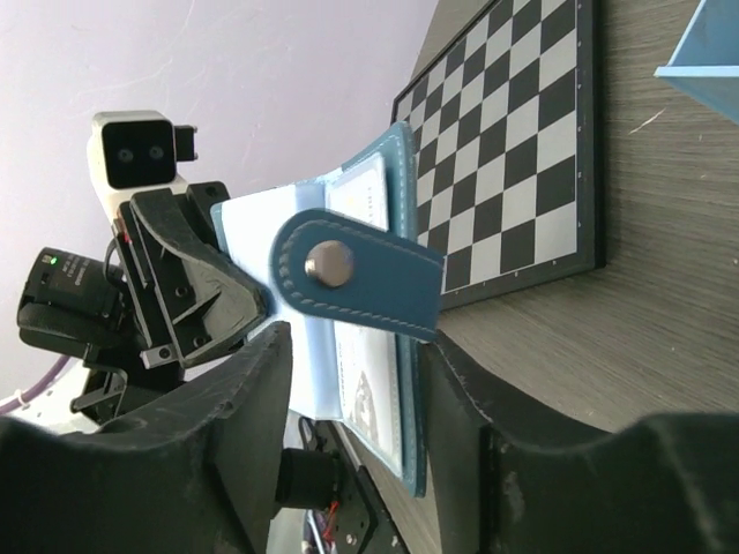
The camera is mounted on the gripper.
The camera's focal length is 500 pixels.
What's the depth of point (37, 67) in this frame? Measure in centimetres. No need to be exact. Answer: Roughly 61 cm.
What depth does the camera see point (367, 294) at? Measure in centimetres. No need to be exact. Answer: Roughly 12 cm from the viewpoint.
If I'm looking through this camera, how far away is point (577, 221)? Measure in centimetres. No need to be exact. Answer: Somewhere near 32 cm.
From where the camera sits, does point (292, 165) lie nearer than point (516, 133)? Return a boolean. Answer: False
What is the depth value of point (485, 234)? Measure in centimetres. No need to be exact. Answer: It's about 40 cm away.
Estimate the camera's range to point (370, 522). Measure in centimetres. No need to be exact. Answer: It's about 47 cm away.
